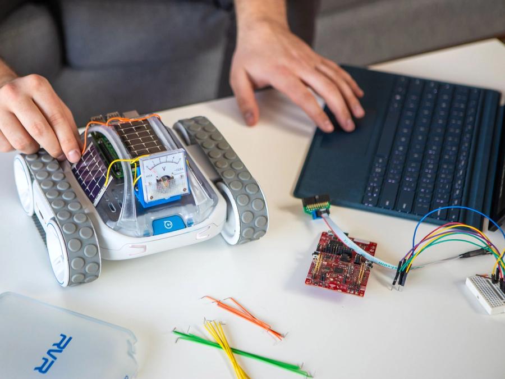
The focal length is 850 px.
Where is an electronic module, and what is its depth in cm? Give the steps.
Position in the image: (340, 265)
Endpoints: (312, 261), (370, 269)
Size in the image = √((370 − 312)² + (269 − 261)²) = 59 px
Real size ≈ 8.1 cm
Distance = focal length × real size / size in the image = 850 × 8.1 / 59 = 116.7 cm
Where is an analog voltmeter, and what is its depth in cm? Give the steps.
Position in the image: (164, 176)
Endpoints: (145, 201), (183, 149)
Size in the image = √((183 − 145)² + (201 − 149)²) = 64 px
Real size ≈ 8.5 cm
Distance = focal length × real size / size in the image = 850 × 8.5 / 64 = 112.9 cm
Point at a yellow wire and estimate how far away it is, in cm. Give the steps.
Position in the image: (444, 235)
Endpoints: (405, 269), (478, 229)
Size in the image = √((478 − 405)² + (269 − 229)²) = 83 px
Real size ≈ 11.6 cm
Distance = focal length × real size / size in the image = 850 × 11.6 / 83 = 118.8 cm
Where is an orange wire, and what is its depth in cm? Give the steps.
Position in the image: (109, 124)
Endpoints: (84, 135), (157, 113)
Size in the image = √((157 − 84)² + (135 − 113)²) = 76 px
Real size ≈ 10.9 cm
Distance = focal length × real size / size in the image = 850 × 10.9 / 76 = 121.9 cm
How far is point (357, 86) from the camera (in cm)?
149.2
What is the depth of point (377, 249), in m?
1.217
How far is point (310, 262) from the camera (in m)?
1.196
